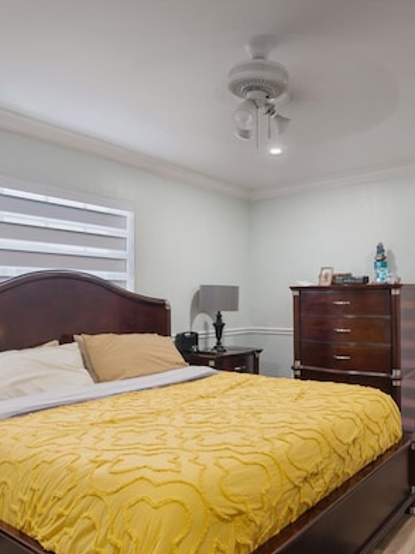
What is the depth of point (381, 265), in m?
4.195
